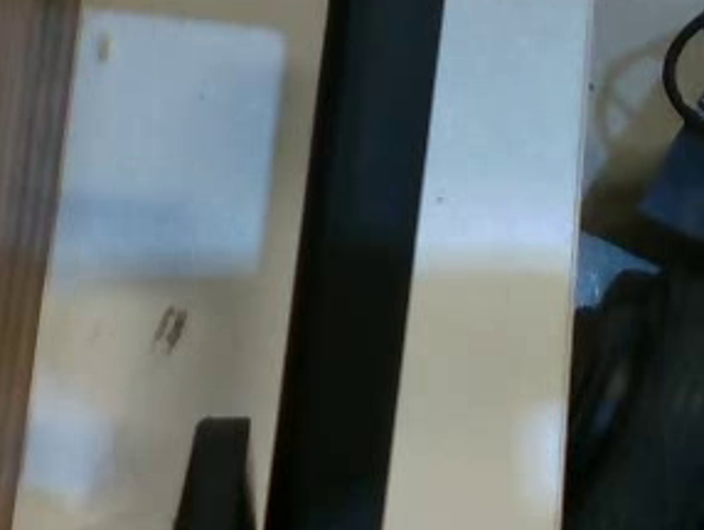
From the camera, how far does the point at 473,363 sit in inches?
11.25

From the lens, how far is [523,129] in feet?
0.94

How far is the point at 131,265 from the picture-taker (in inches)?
10.86

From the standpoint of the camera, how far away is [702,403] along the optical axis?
817mm

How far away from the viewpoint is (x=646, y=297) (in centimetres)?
84.0

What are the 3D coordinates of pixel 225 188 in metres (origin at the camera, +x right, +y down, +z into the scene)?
(-0.024, -0.014, 0.278)

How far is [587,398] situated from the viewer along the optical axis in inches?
32.46

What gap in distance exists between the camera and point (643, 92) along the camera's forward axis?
1.06 metres

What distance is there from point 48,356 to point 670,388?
58.9 centimetres

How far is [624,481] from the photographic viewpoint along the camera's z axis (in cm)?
80.8

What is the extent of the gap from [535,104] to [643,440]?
550 millimetres

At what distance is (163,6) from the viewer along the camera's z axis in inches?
10.93

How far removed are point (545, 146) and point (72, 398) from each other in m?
0.10

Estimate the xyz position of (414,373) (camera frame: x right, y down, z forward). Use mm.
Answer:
(12, 21, 283)

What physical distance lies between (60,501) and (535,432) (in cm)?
9.0

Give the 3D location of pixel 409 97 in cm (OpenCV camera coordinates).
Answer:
(0.7, -2.0, 17.7)

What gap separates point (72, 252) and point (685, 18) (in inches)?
34.11

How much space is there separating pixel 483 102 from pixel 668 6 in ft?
2.70
